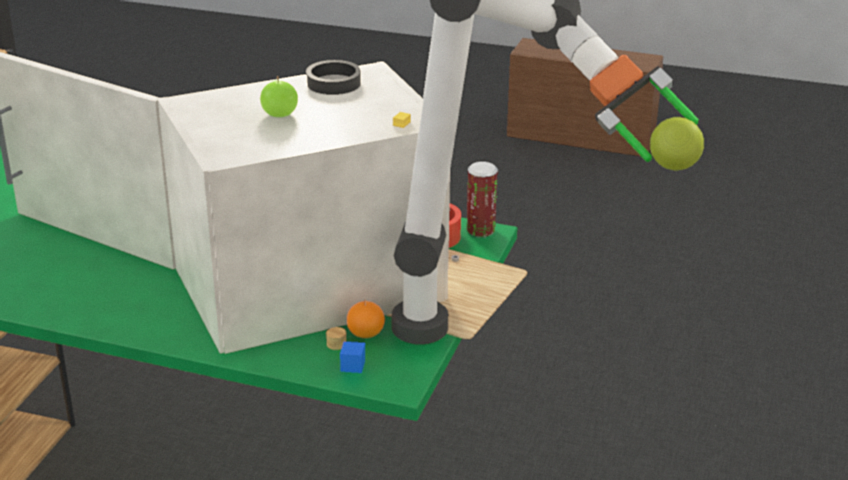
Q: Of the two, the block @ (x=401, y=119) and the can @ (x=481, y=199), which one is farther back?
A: The can.
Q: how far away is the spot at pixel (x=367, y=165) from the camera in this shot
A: Approx. 200 centimetres.
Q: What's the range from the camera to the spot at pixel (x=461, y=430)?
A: Approx. 337 centimetres.
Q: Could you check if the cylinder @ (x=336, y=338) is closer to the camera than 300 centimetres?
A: Yes.
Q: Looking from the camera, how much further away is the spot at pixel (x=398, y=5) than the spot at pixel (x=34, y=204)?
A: Approx. 334 centimetres.
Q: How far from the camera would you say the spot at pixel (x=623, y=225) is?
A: Approx. 431 centimetres.
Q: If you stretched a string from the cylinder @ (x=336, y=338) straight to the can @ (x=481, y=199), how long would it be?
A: Approx. 43 centimetres.
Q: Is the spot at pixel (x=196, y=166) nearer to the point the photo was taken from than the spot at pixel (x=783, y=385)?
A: Yes.
